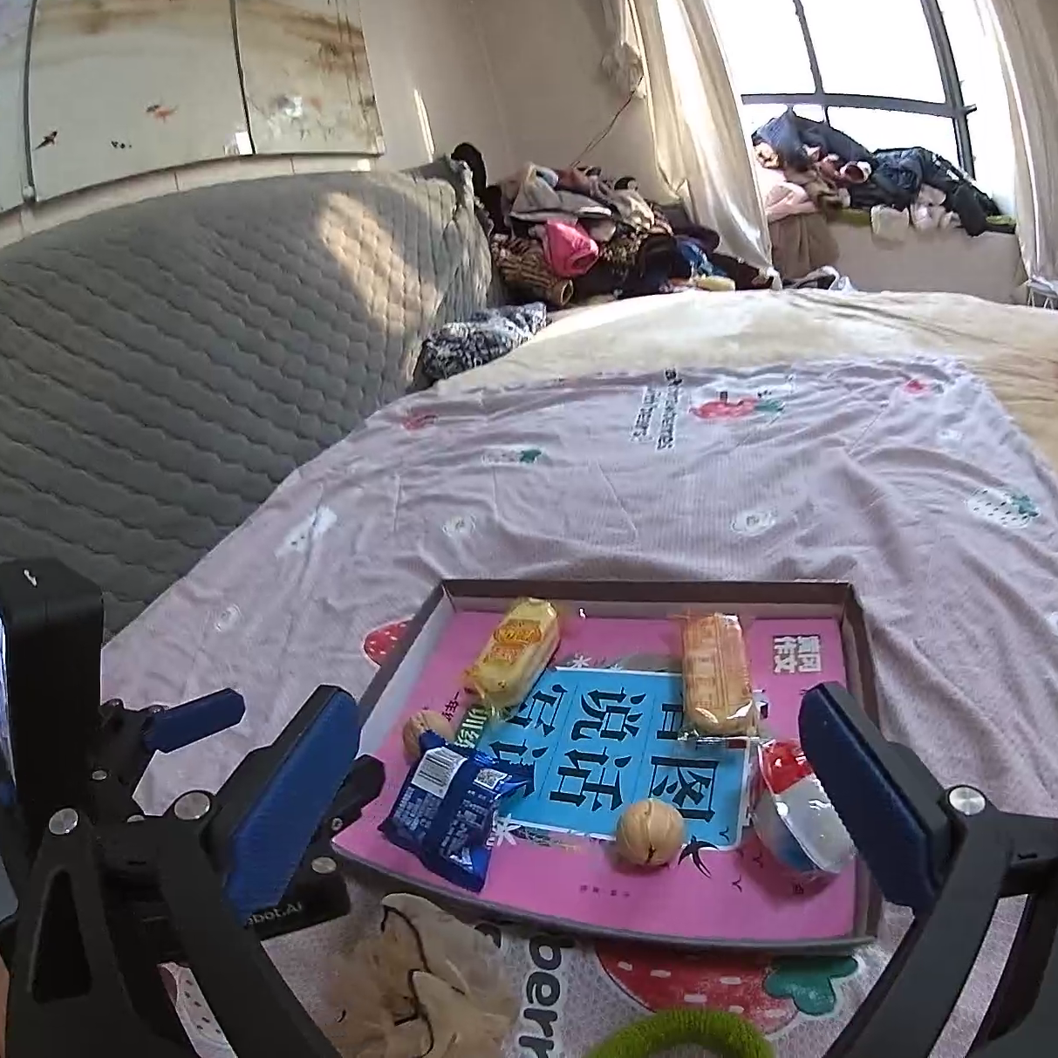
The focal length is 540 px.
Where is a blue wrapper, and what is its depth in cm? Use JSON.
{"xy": [447, 815], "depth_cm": 24.4}
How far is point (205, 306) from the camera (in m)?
0.656
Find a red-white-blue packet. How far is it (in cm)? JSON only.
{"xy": [797, 806], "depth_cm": 19.1}
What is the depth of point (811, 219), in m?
2.021
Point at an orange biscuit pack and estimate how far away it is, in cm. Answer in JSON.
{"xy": [714, 671], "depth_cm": 28.9}
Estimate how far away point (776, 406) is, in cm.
62.7
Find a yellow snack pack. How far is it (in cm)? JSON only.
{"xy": [513, 649], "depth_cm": 33.8}
